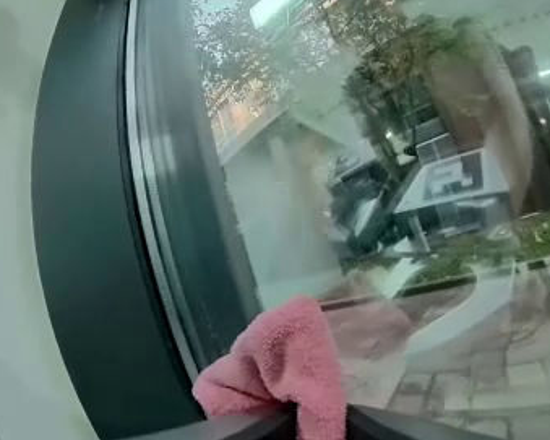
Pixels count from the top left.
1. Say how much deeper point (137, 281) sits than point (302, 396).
13.5 cm.
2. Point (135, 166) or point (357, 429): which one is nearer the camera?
Point (357, 429).
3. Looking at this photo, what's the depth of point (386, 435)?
5.0 cm.
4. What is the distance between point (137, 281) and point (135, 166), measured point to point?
11.2 cm.
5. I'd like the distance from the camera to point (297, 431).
7.3 cm.
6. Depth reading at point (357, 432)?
6.2 cm.
